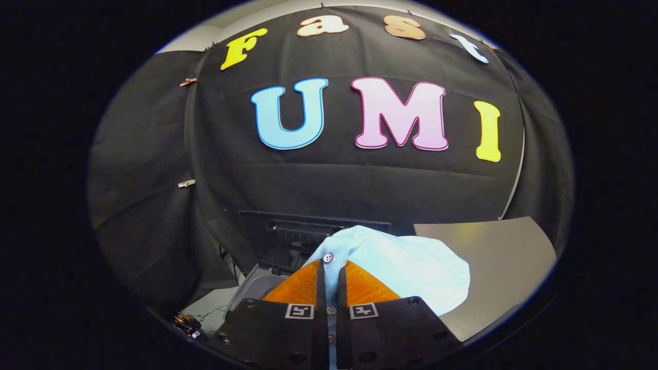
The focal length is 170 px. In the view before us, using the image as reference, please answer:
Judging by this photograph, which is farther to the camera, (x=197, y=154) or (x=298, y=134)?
(x=197, y=154)

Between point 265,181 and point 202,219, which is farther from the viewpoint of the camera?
point 202,219

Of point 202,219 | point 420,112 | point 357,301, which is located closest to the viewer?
point 357,301

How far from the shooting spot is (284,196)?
2.344 feet

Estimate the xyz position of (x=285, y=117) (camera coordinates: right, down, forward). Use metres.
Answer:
(-0.184, -0.327, 0.569)

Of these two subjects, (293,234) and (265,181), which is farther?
(265,181)

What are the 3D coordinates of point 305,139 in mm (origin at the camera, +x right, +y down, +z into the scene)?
(-107, -230, 597)

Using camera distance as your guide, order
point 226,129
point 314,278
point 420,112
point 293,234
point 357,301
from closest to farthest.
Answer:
point 357,301 < point 314,278 < point 293,234 < point 420,112 < point 226,129

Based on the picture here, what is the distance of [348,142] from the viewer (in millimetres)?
582

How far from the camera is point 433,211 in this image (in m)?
0.63

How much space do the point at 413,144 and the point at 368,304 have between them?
0.61 m

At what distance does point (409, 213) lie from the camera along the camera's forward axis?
2.147ft

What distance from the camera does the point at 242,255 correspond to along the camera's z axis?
3.049ft

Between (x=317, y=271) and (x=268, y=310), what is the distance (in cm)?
6.3

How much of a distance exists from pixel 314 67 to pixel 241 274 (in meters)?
1.48

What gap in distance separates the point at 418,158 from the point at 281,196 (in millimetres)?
590

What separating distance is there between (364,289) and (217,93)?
97.6cm

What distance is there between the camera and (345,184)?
2.138 feet

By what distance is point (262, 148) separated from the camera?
63.4cm

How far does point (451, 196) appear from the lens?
1.924ft

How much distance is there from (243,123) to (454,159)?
0.89 meters

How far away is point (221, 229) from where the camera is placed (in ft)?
2.77

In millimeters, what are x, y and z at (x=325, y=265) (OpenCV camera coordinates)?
(-6, 69, 126)
